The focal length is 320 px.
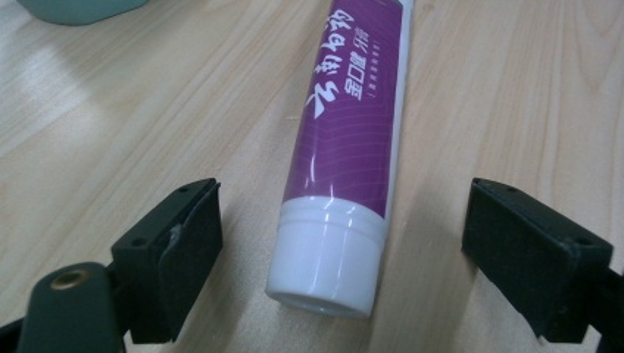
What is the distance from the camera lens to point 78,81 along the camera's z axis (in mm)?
137

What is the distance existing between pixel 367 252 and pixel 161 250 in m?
0.05

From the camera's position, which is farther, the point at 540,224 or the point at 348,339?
the point at 348,339

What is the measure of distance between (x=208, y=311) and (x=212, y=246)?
23mm

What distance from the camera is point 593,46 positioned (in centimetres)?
15.0

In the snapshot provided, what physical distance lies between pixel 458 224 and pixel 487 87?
6.8 cm

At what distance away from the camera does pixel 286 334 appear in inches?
3.57

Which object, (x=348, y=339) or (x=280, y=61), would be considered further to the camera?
(x=280, y=61)

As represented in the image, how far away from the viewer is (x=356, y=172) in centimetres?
8.6

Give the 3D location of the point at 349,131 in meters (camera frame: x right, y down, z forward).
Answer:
(0.011, -0.013, 0.091)

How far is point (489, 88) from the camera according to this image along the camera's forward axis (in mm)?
136

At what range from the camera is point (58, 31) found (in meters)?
0.15

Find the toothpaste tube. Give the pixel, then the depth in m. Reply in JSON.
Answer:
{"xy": [346, 125], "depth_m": 0.091}

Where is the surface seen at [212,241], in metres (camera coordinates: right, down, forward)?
(-0.026, 0.017, 0.084)

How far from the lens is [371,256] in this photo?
0.08m

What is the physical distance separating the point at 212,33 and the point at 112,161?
0.08m

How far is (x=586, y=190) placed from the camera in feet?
0.37

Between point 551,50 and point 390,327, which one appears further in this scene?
point 551,50
